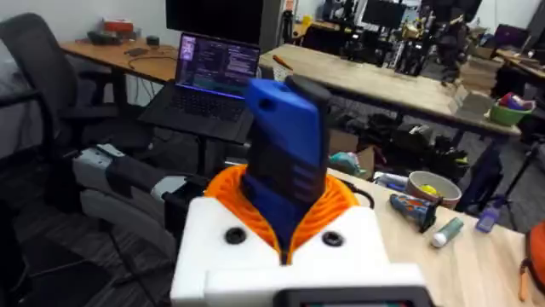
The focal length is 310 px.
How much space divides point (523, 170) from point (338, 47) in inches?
91.27

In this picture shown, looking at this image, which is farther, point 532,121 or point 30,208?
point 532,121

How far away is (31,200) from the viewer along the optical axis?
176.1cm

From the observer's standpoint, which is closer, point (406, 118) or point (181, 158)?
point (181, 158)

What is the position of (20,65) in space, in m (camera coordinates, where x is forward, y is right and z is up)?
(1.256, -1.030, 0.336)

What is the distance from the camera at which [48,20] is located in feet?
5.869

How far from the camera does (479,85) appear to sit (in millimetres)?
2180

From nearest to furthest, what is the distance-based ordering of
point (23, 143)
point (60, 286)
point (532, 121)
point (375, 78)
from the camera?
point (60, 286) < point (23, 143) < point (375, 78) < point (532, 121)

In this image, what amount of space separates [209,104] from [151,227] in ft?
2.355

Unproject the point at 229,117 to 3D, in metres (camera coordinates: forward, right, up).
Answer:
(1.086, -0.163, 0.109)

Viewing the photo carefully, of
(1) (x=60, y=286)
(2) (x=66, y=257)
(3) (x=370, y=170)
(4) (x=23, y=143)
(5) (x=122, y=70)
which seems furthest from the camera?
(4) (x=23, y=143)

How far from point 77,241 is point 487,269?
5.760ft

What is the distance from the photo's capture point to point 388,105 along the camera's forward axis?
204.2cm

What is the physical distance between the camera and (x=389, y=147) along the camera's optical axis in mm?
2596

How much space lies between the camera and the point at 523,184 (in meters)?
2.660

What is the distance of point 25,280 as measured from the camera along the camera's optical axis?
48.70 inches

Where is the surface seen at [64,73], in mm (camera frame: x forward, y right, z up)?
(1573, -1071, 378)

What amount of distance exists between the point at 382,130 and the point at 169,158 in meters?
1.712

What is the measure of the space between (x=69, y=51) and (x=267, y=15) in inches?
63.32

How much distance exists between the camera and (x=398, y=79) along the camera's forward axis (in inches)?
97.76

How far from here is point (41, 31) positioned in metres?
1.445

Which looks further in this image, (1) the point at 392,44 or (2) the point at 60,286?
(1) the point at 392,44

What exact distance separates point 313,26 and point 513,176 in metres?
2.524
